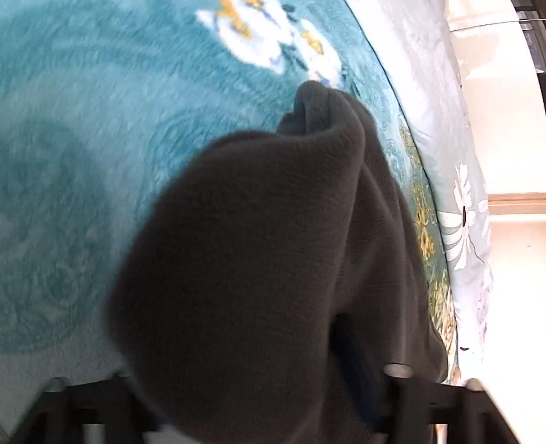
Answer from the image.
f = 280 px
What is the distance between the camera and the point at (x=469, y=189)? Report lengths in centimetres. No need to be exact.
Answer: 52 cm
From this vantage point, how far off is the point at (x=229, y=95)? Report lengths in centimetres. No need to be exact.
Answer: 15 cm
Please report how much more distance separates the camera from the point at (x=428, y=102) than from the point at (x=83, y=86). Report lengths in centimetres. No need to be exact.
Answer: 28 cm
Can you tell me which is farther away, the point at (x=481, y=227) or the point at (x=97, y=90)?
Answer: the point at (x=481, y=227)
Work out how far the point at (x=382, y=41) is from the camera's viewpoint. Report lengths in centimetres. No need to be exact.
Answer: 31 cm
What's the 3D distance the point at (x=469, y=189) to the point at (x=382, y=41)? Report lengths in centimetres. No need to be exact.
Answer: 41 cm
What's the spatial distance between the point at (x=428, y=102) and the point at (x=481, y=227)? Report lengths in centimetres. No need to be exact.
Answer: 38 cm
